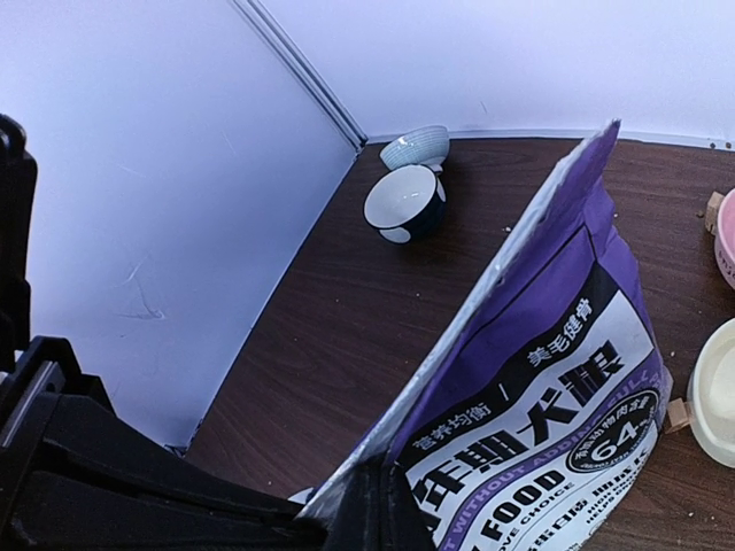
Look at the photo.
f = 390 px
[INFO] distance camera to the point at (540, 455) (centimetres): 14
[INFO] which nearer the point at (59, 133) vs the bag at (563, 379): bag at (563, 379)
[INFO] closest between the point at (675, 147) and the point at (557, 440): point at (557, 440)
[INFO] viewer distance to the point at (632, 528) (centimetres): 23
[INFO] the point at (632, 528) ↔ the bag at (563, 379) distance (centimetres): 26
[INFO] sensor-to-point at (298, 382) distance (centimetres): 52
